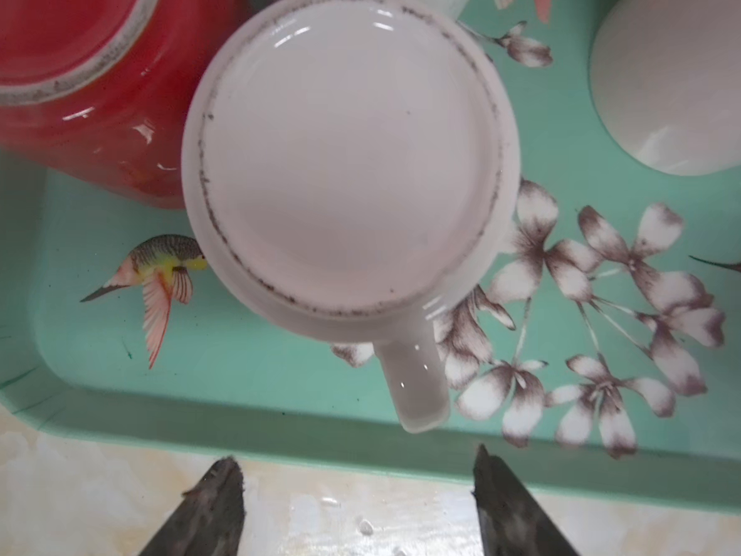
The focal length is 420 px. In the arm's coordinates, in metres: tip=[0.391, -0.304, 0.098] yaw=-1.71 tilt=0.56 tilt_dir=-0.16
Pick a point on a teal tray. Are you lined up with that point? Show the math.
Teal tray: at (202, 390)
Spot straight below the gripper: (350, 397)
Error right in the picture ~ -0.062 m
Error up in the picture ~ 0.003 m
Picture right, in the arm's axes = (cos(yaw), sin(yaw)) = (cos(-1.71), sin(-1.71)) = (-0.139, -0.990)
Picture up, in the arm's axes = (-sin(yaw), cos(yaw)) = (0.990, -0.139)
Move = error right * picture right + error up * picture up = -0.062 * (-0.139, -0.990) + 0.003 * (0.990, -0.139) = (0.012, 0.061) m
New position = tip + move = (0.391, -0.304) + (0.012, 0.061) = (0.403, -0.243) m
Distance to move = sqrt(0.012**2 + 0.061**2) = 0.062 m
Lined up (within 0.02 m)? 0.062 >= 0.02, so no
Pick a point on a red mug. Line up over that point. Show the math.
Red mug: at (39, 19)
Spot straight below the gripper: (350, 397)
Error right in the picture ~ -0.068 m
Error up in the picture ~ 0.097 m
Picture right, in the arm's axes = (cos(yaw), sin(yaw)) = (cos(-1.71), sin(-1.71)) = (-0.139, -0.990)
Picture up, in the arm's axes = (-sin(yaw), cos(yaw)) = (0.990, -0.139)
Move = error right * picture right + error up * picture up = -0.068 * (-0.139, -0.990) + 0.097 * (0.990, -0.139) = (0.105, 0.054) m
New position = tip + move = (0.391, -0.304) + (0.105, 0.054) = (0.496, -0.250) m
Distance to move = sqrt(0.105**2 + 0.054**2) = 0.118 m
Lined up before the move (within 0.02 m)? 0.118 >= 0.02, so no
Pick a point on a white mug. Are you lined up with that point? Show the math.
White mug: at (350, 150)
Spot straight below the gripper: (350, 397)
Error right in the picture ~ 0.000 m
Error up in the picture ~ 0.073 m
Picture right, in the arm's axes = (cos(yaw), sin(yaw)) = (cos(-1.71), sin(-1.71)) = (-0.139, -0.990)
Picture up, in the arm's axes = (-sin(yaw), cos(yaw)) = (0.990, -0.139)
Move = error right * picture right + error up * picture up = 0.000 * (-0.139, -0.990) + 0.073 * (0.990, -0.139) = (0.072, -0.010) m
New position = tip + move = (0.391, -0.304) + (0.072, -0.010) = (0.463, -0.314) m
Distance to move = sqrt(0.072**2 + (-0.010)**2) = 0.073 m
Lined up (within 0.02 m)? 0.073 >= 0.02, so no
